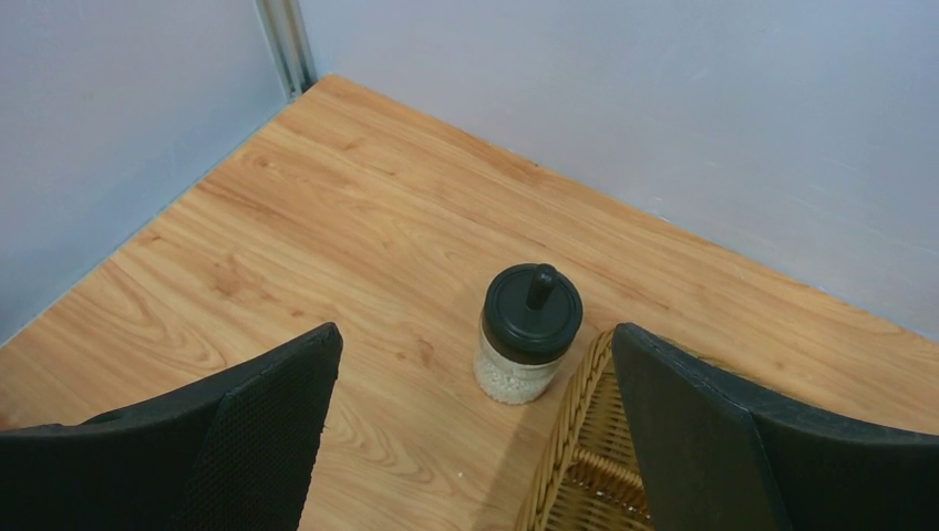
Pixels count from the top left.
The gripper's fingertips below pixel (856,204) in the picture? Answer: Yes.
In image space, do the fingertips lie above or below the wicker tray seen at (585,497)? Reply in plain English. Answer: In the image, the fingertips are above the wicker tray seen at (585,497).
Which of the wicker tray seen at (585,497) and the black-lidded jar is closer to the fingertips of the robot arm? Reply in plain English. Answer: Should be the black-lidded jar.
